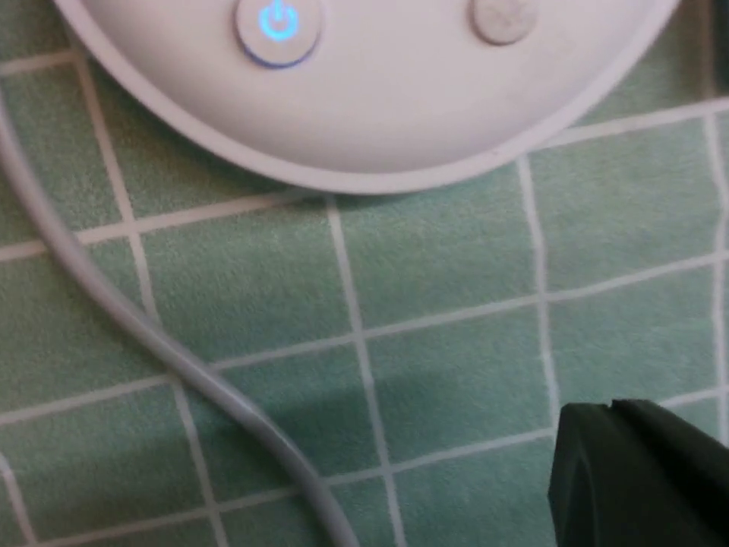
Q1. Depth to the blue button, please. Use cm.
A1. I'd estimate 12.5 centimeters.

Q2. What's the depth to the point at (427,465) in cm?
A2. 19.1 centimeters or so.

Q3. Which of the point at (264,507) and the point at (651,411) is at the front, depth-wise?
A3. I'd say the point at (651,411).

